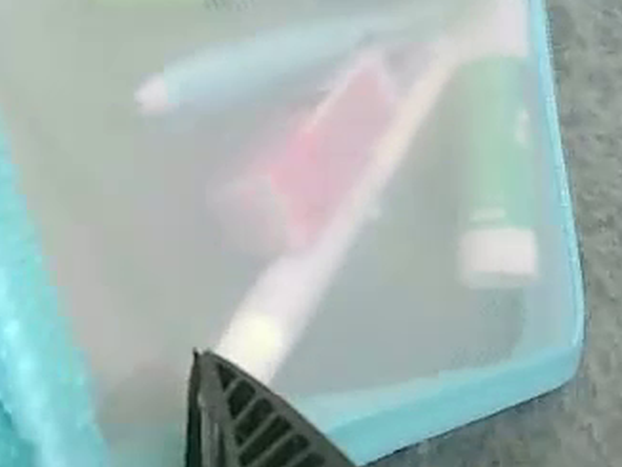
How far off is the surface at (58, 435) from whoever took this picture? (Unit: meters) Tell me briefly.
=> From where the picture was taken, the surface at (58, 435) is about 0.095 meters away.
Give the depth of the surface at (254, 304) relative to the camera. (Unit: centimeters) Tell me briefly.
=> From the viewpoint of this photo, the surface at (254, 304) is 20.7 centimeters away.
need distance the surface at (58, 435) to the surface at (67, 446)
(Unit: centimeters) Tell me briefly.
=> The surface at (58, 435) and the surface at (67, 446) are 0.2 centimeters apart.
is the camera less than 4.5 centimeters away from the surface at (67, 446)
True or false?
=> False.
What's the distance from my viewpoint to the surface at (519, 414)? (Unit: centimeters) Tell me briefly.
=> The surface at (519, 414) has a depth from the camera of 23.9 centimeters.
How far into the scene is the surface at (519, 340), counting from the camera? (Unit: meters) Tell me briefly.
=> From where the picture was taken, the surface at (519, 340) is about 0.242 meters away.
